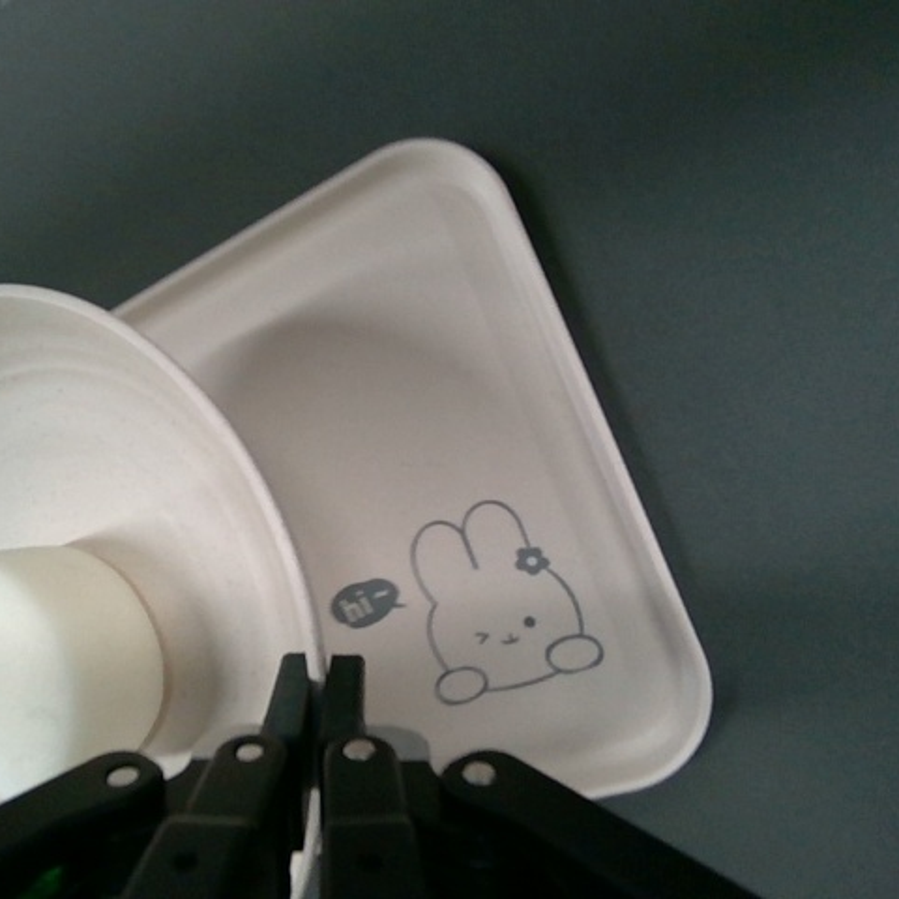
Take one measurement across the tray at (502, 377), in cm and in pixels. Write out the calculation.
Actual size: about 23.1 cm
Edges: (284, 206), (636, 788)
Apparent size = sqrt((636 - 284)^2 + (788 - 206)^2) = 680 px
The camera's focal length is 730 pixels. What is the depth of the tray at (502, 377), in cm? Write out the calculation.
Distance = focal length * actual size / apparent size = 730 * 23.1 / 680 = 24.8 cm
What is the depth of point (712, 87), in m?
0.218
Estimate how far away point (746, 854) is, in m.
0.222
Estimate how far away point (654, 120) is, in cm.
22.5
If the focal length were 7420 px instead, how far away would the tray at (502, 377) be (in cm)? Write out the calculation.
Distance = focal length * actual size / apparent size = 7420 * 23.1 / 680 = 252.1 cm
